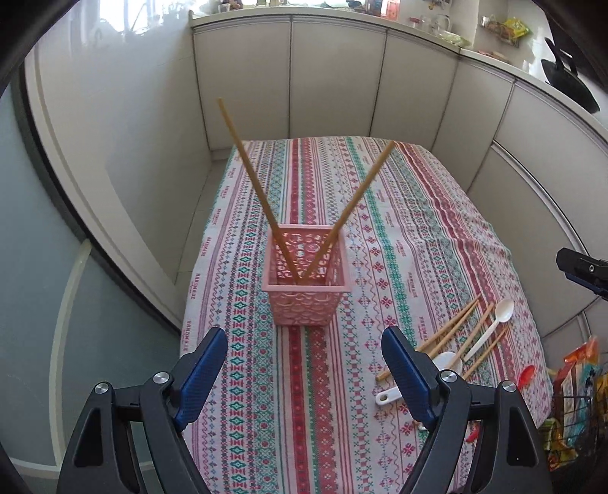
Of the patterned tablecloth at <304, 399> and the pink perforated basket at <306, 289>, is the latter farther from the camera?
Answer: No
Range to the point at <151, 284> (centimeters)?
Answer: About 32.8cm
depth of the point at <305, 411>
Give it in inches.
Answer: About 8.8in
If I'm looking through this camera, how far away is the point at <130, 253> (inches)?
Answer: About 10.7in
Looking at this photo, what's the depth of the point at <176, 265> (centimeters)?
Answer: About 68.1cm
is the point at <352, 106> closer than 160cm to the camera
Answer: Yes
